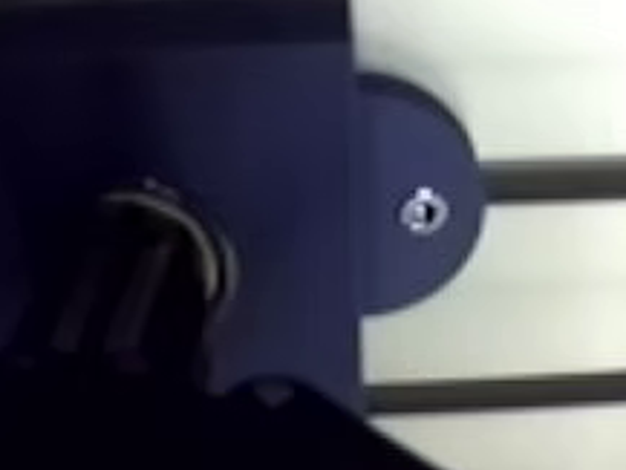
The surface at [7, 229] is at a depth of 17.8 cm.
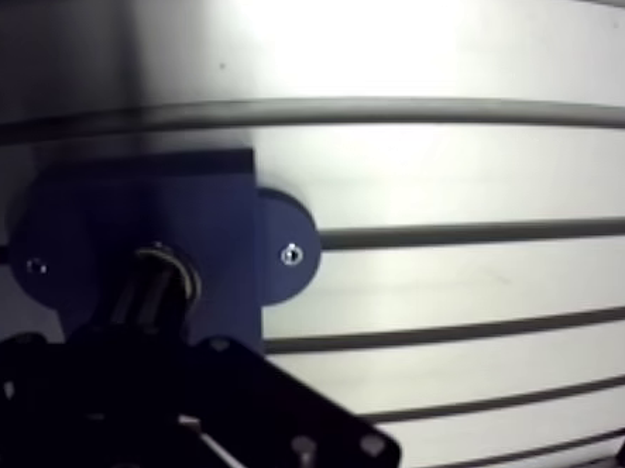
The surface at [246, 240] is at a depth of 17.5 cm.
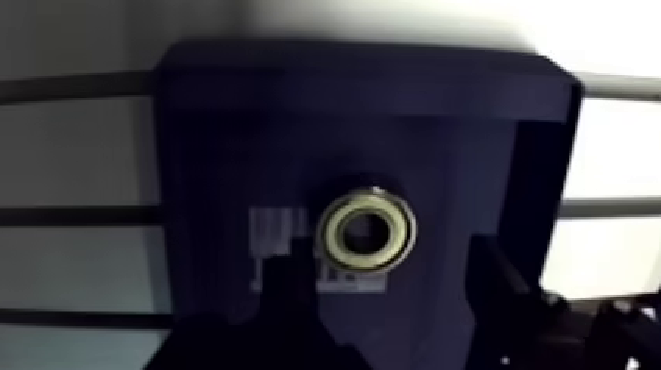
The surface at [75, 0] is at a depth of 17.4 cm.
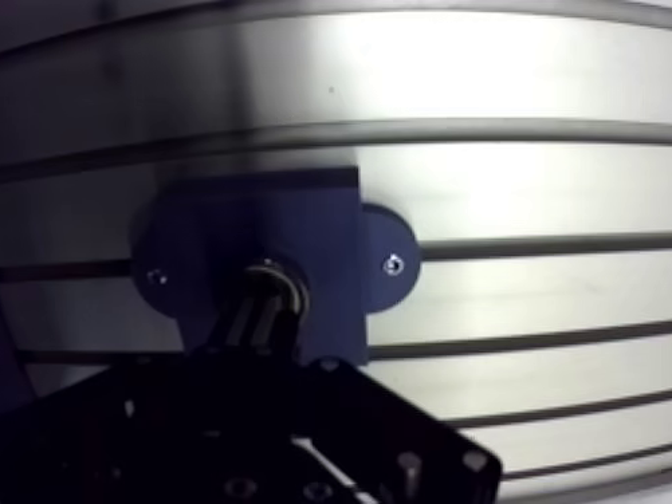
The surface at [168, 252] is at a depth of 18.2 cm.
